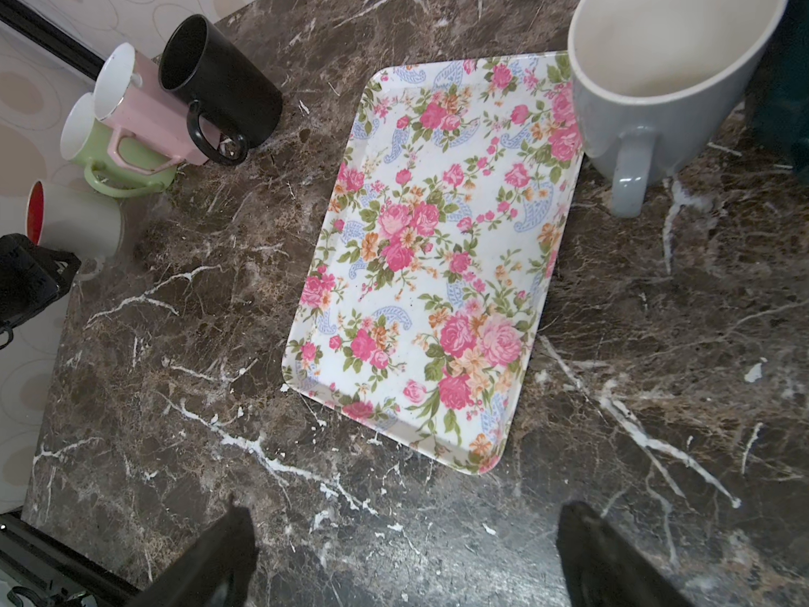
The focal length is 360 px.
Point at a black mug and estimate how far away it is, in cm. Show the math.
Pixel: (209, 74)
Edges: (187, 118), (246, 58)
Apparent span = √((246 − 187)² + (118 − 58)²) = 84 px
Physical span ≈ 8.8 cm
Distance = focal length × physical span ÷ apparent span = 360 × 8.8 ÷ 84 = 37.7 cm
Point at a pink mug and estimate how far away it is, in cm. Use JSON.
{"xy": [137, 108], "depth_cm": 38.5}
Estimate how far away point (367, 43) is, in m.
0.39
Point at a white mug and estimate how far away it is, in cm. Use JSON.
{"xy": [663, 54], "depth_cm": 19.9}
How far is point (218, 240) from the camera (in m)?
0.44
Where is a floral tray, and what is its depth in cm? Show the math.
Pixel: (439, 236)
Edges: (385, 435), (487, 58)
Apparent span = √((487 − 385)² + (435 − 58)²) = 391 px
Physical span ≈ 29.7 cm
Distance = focal length × physical span ÷ apparent span = 360 × 29.7 ÷ 391 = 27.3 cm
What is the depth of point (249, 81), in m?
0.39
